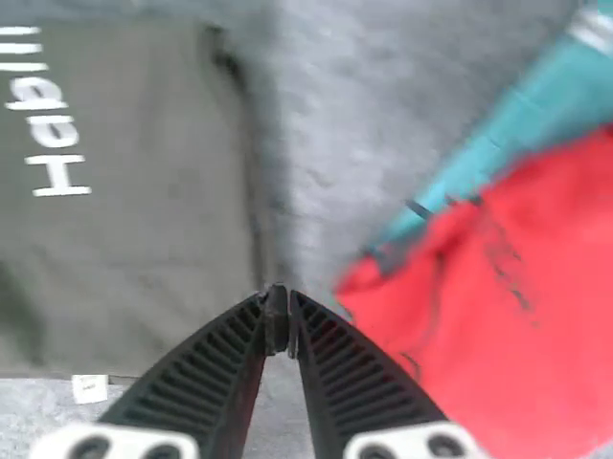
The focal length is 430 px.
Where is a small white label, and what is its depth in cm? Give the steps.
Pixel: (91, 388)
Opposite edges: (72, 389), (108, 389)
Apparent size = 108 − 72 = 36 px
Real size ≈ 2.2 cm
Depth = focal length × real size ÷ apparent size = 430 × 2.2 ÷ 36 = 26.3 cm
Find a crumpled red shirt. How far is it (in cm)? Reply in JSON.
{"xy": [517, 316], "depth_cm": 19.2}
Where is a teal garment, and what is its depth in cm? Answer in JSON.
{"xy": [536, 106], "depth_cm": 17.5}
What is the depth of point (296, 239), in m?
0.211
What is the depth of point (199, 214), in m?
0.207
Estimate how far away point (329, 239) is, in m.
0.210
